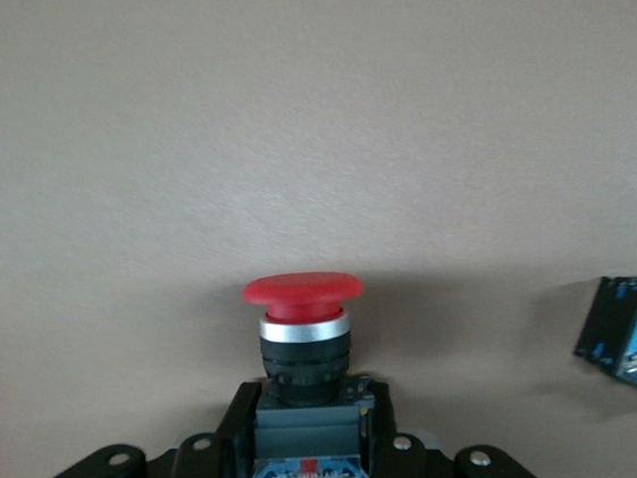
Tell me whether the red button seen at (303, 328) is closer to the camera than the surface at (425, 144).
Yes.
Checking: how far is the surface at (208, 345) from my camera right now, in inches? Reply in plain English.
From where the picture was taken, the surface at (208, 345) is about 6.5 in away.
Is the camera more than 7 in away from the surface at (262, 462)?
No.
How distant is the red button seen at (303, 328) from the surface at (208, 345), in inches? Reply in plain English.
A straight line from the surface at (208, 345) to the red button seen at (303, 328) would be 1.9 in long.
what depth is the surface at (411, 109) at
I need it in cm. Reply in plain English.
Along the camera's viewing axis, the surface at (411, 109) is 16.2 cm out.
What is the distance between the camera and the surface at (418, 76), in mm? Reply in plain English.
The surface at (418, 76) sits 163 mm from the camera.
